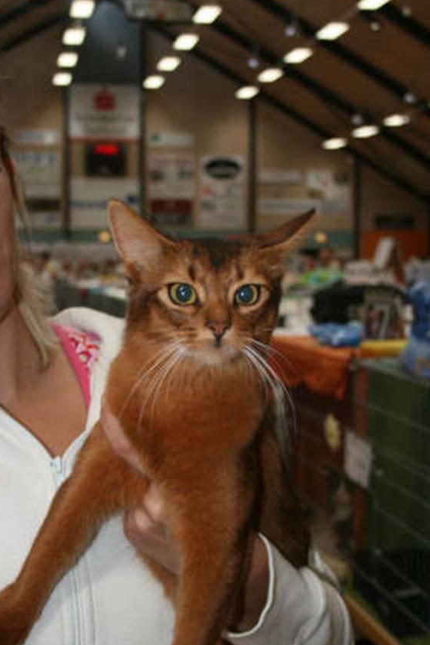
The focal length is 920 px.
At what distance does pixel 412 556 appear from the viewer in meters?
2.80

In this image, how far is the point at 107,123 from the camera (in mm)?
9270

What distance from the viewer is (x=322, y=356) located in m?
3.26

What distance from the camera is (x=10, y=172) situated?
4.49ft

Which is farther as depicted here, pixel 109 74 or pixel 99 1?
pixel 109 74

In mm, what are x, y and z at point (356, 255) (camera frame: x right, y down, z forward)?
(1622, -764, 10613)

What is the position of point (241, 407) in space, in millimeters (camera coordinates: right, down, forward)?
(35, 111, 1205)

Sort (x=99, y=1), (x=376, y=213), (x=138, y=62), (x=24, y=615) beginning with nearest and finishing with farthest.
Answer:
(x=24, y=615)
(x=99, y=1)
(x=138, y=62)
(x=376, y=213)

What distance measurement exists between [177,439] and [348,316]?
3.26 metres

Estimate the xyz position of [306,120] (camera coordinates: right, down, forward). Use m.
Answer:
(0.64, -1.42, 6.53)

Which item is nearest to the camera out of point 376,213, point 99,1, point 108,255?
point 99,1

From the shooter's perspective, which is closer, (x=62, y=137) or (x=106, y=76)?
(x=106, y=76)

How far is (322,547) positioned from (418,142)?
598cm

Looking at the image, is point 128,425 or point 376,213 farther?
point 376,213

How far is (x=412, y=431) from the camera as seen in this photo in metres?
2.77

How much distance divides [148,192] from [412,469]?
22.9 feet

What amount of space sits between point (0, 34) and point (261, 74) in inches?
123

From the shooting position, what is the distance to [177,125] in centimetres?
923

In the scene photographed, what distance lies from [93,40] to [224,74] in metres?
0.55

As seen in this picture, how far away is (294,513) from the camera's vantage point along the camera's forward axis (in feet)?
4.89

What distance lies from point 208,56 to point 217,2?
1104mm

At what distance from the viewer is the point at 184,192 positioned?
9.91 metres

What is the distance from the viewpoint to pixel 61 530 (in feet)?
3.85
